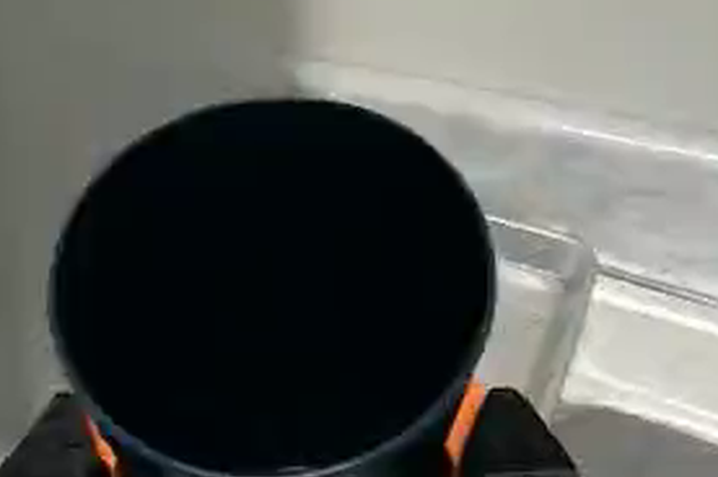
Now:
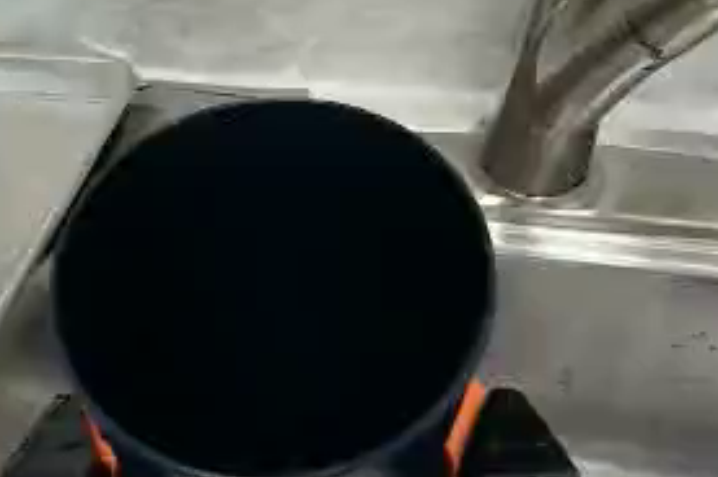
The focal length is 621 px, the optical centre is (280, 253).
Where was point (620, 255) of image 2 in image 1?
out of view
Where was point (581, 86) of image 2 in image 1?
out of view
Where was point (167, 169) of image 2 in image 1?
moved
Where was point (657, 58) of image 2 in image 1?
out of view
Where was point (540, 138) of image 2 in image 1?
out of view
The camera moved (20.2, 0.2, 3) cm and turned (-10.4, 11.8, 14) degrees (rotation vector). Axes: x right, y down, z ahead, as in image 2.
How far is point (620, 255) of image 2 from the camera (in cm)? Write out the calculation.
Same point in image 1: out of view, so can't triangulate
Estimated depth ≈ 32.0 cm
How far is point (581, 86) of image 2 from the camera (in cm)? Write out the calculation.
Same point in image 1: out of view, so can't triangulate
Estimated depth ≈ 25.2 cm
